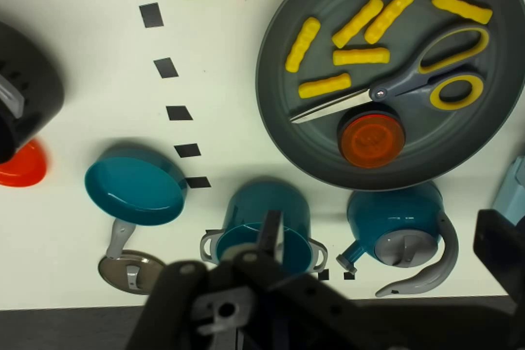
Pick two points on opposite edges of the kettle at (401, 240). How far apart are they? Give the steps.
Real size ~ 12.6 cm
Edges: (347, 248), (456, 233)
Size in pixels = sqrt((456 - 347)**2 + (248 - 233)**2) = 110 px
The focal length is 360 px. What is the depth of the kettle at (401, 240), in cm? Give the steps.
Depth = focal length * real size / size in pixels = 360 * 12.6 / 110 = 41.2 cm
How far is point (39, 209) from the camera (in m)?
0.487
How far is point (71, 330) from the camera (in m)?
1.081
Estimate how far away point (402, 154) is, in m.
0.412
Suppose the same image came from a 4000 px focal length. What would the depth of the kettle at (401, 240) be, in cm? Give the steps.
Depth = focal length * real size / size in pixels = 4000 * 12.6 / 110 = 458.2 cm
